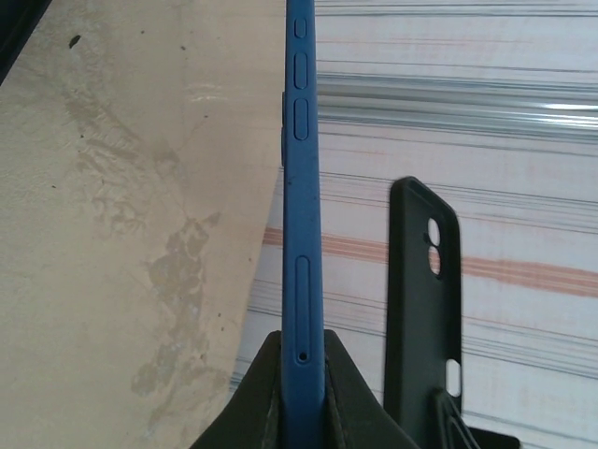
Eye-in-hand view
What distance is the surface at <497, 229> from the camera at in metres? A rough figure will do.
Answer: 0.53 metres
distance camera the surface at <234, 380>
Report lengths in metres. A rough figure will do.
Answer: 0.53 metres
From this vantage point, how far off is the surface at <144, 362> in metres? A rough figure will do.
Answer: 0.28 metres
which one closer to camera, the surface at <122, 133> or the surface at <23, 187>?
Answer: the surface at <23, 187>
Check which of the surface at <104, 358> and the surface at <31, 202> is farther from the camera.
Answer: the surface at <104, 358>
